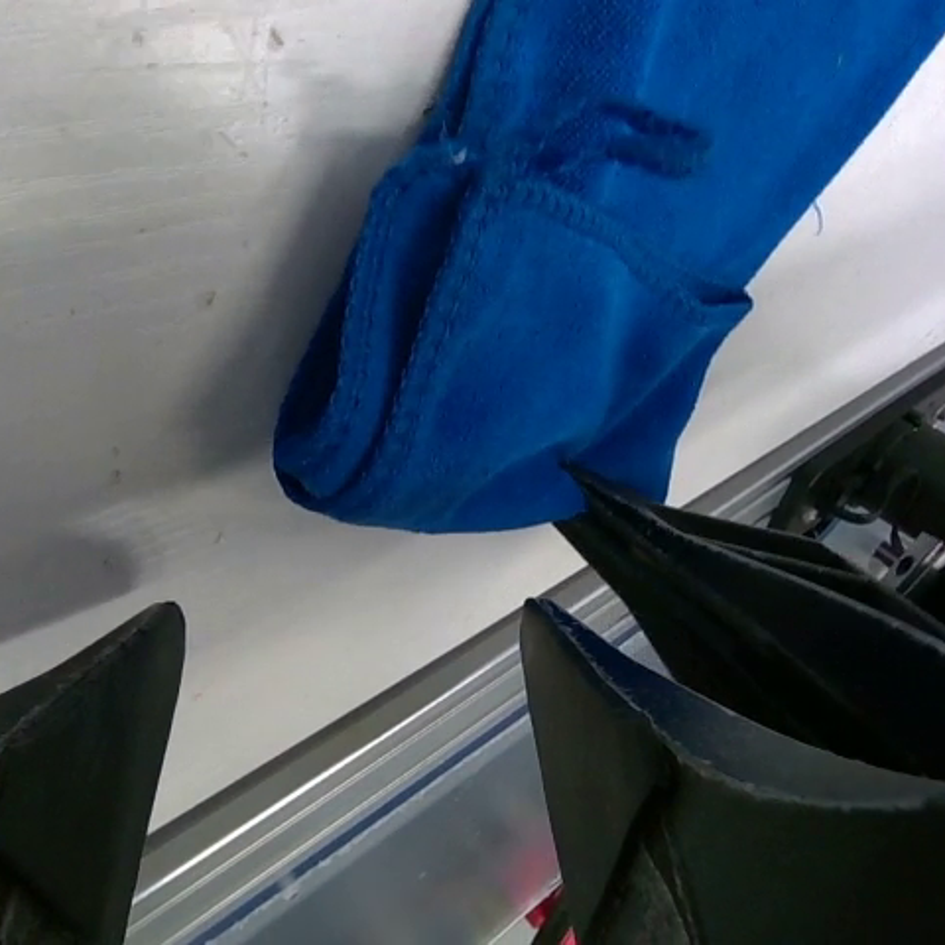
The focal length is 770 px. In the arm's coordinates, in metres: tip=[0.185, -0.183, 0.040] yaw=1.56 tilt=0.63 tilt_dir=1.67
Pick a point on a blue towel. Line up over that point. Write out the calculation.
Blue towel: at (617, 156)
Where the gripper would land: (270, 506)
Gap right in the image ~ 0.083 m
Gap up in the image ~ 0.060 m
Image right, in the arm's axes = (cos(yaw), sin(yaw)) = (cos(1.56), sin(1.56)) = (0.011, 1.000)
Image up, in the arm's axes = (-sin(yaw), cos(yaw)) = (-1.000, 0.011)
Move = gap right * image right + gap up * image up = 0.083 * (0.011, 1.000) + 0.060 * (-1.000, 0.011) = (-0.059, 0.084) m
New position = tip + move = (0.185, -0.183) + (-0.059, 0.084) = (0.126, -0.099) m
Distance to move = sqrt((-0.059)**2 + 0.084**2) = 0.103 m
Already lined up (within 0.02 m)? 0.103 >= 0.02, so no
